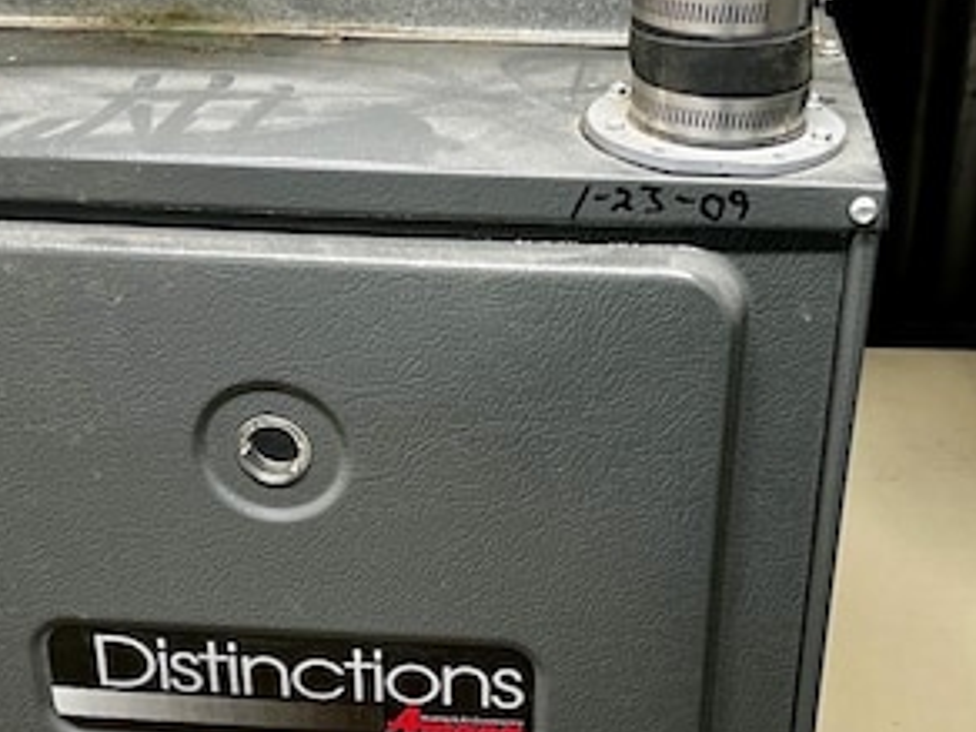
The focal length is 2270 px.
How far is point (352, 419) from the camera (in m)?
0.81
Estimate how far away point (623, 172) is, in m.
0.78
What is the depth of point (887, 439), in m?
1.34
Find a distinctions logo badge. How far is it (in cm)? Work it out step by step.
Pixel: (292, 686)
Opposite edges: (48, 670), (533, 703)
Span in pixels = √((533 − 48)² + (703 − 670)²) = 486 px
Physical span ≈ 18.5 cm
Depth = focal length × physical span / span in pixels = 2270 × 18.5 / 486 = 86.4 cm
